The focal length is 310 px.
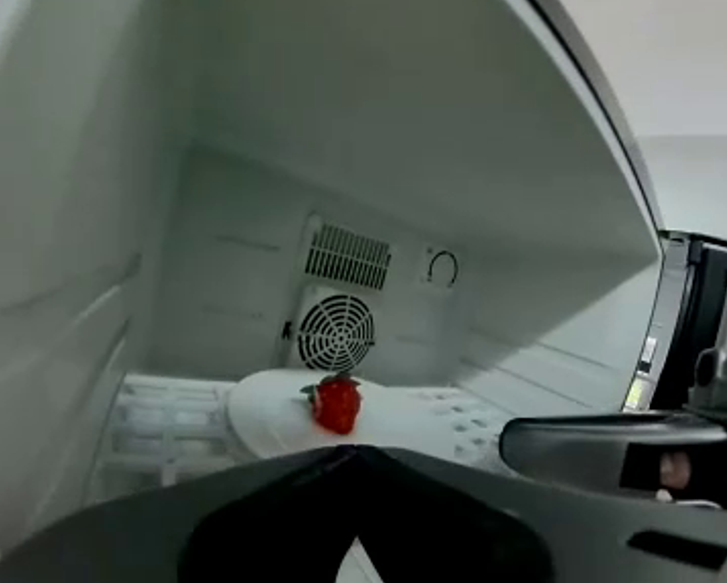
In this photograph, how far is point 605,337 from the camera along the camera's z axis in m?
0.245

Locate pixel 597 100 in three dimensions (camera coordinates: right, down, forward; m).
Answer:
(0.092, -0.075, 0.093)

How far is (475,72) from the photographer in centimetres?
9.4

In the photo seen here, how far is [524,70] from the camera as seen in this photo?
0.085 m

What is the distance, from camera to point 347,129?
0.163 metres

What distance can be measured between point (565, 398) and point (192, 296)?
1.164 ft

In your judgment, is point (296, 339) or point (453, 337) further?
point (453, 337)

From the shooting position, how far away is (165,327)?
0.719ft

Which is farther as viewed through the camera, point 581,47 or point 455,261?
point 455,261

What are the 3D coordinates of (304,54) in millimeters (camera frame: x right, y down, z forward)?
(-23, -93, 103)

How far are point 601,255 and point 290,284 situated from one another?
0.292 meters

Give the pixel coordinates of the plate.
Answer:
(377, 410)

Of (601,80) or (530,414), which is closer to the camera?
(601,80)

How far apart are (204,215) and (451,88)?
0.195m

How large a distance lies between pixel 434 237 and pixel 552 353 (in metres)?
0.178

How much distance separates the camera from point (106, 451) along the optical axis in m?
0.116

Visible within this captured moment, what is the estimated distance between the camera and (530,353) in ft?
1.003

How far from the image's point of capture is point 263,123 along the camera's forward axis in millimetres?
170
